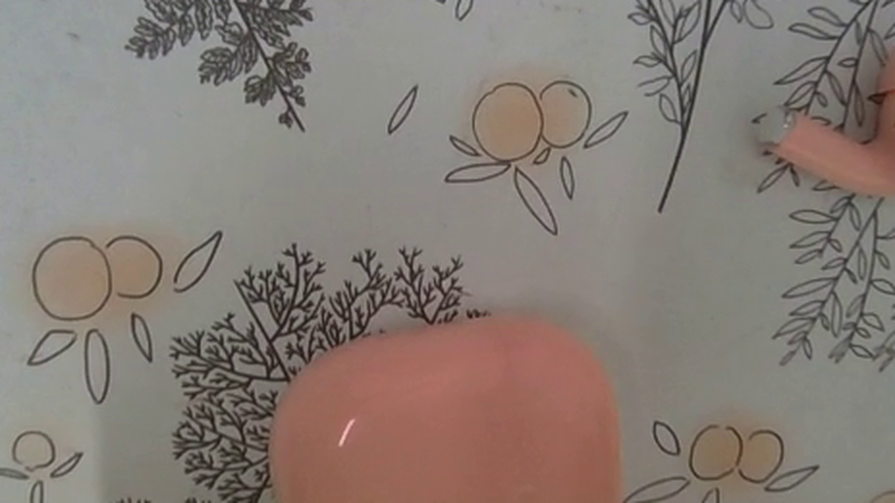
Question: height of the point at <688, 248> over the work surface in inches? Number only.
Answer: 0.0

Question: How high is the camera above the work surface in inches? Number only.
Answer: 4.0

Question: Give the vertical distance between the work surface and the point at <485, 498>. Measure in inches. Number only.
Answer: 0.8

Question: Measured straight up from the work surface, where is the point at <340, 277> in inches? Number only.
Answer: 0.0

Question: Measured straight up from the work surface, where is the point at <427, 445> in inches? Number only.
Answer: 0.8

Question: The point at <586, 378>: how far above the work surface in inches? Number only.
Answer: 0.6

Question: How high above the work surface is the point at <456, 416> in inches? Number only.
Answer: 0.7

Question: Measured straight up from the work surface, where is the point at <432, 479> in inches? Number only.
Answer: 0.8

